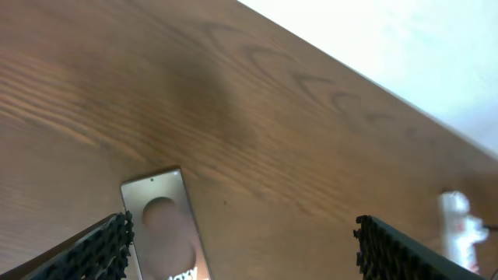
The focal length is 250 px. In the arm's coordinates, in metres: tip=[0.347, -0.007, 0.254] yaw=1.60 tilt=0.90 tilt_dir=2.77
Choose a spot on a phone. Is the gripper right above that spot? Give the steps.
Phone: pixel (170, 255)
Spot straight below the gripper: (157, 231)
Error right in the image ≈ 0.019 m
Error up in the image ≈ -0.029 m
Image right, in the arm's axes = (cos(yaw), sin(yaw)) = (cos(1.60), sin(1.60)) = (-0.029, 1.000)
Image up, in the arm's axes = (-sin(yaw), cos(yaw)) = (-1.000, -0.029)
Move = error right × image right + error up × image up = 0.019 × (-0.029, 1.000) + (-0.029) × (-1.000, -0.029) = (0.028, 0.020) m
Target = tip + move = (0.347, -0.007) + (0.028, 0.020) = (0.375, 0.013) m
Length of the move = √(0.028² + 0.020²) = 0.034 m
Lined up (within 0.02 m)? 0.034 ≥ 0.02, so no
